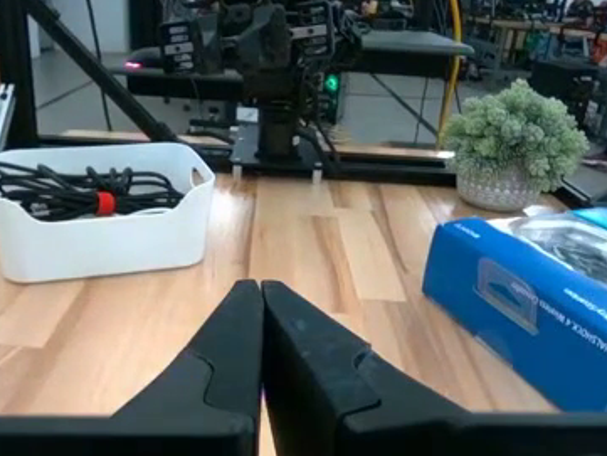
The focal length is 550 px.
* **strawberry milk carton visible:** NO
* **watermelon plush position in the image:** Not in this picture
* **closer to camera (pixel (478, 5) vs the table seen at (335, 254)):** table seen at (335, 254)
